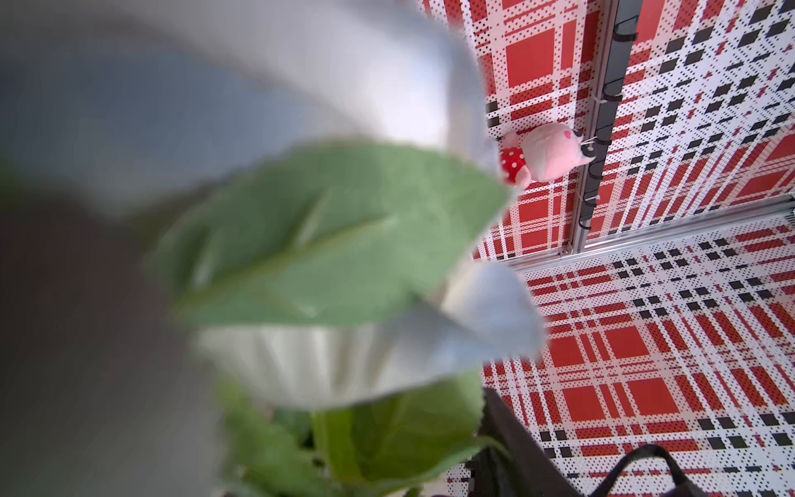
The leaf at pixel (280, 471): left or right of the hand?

Going by the photo, left.

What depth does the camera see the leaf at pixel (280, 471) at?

Somewhere near 6.1 cm.

